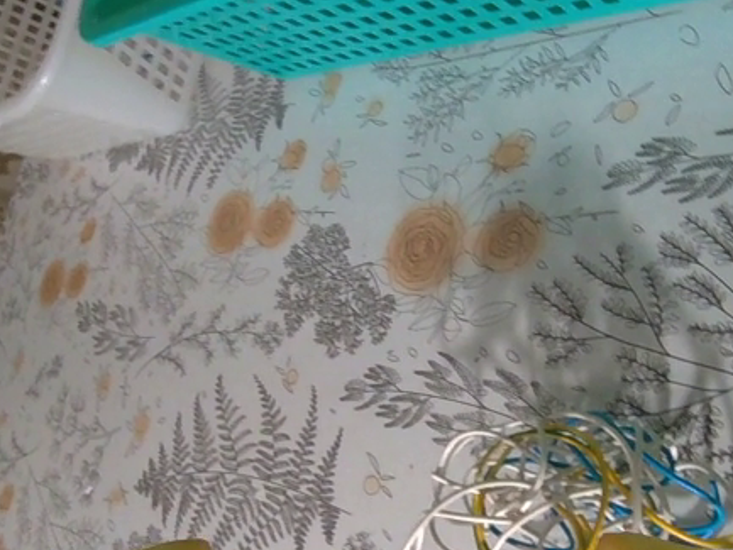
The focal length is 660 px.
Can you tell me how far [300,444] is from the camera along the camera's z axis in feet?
0.998

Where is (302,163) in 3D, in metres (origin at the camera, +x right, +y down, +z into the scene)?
(-0.035, -0.060, 0.366)

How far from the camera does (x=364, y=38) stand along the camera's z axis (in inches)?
12.06

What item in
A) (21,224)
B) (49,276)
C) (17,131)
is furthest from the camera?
(21,224)

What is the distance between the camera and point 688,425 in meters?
0.200

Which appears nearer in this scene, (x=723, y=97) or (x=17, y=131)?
(x=723, y=97)

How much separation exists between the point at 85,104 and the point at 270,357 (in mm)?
184

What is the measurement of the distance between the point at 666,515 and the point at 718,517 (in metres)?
0.015

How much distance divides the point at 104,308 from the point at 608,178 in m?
0.352

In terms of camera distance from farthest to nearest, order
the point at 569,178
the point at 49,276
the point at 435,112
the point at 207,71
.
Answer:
the point at 49,276 > the point at 207,71 > the point at 435,112 > the point at 569,178

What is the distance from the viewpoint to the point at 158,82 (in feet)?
1.390

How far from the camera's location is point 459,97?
0.305 meters

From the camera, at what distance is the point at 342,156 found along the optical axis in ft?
1.132

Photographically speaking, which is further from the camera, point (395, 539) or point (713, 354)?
point (395, 539)

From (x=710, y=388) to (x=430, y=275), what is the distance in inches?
4.82

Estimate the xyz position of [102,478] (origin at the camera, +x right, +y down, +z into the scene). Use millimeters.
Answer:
(-161, 124, 403)

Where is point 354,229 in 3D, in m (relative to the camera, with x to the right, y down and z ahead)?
(-0.005, -0.022, 0.323)

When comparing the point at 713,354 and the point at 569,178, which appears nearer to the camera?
the point at 713,354

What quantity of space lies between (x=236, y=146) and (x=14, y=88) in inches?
10.86

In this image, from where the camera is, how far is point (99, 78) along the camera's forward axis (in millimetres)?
382

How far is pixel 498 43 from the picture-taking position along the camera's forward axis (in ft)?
0.982

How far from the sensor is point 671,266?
218mm

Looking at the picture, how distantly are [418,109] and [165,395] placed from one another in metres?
0.216
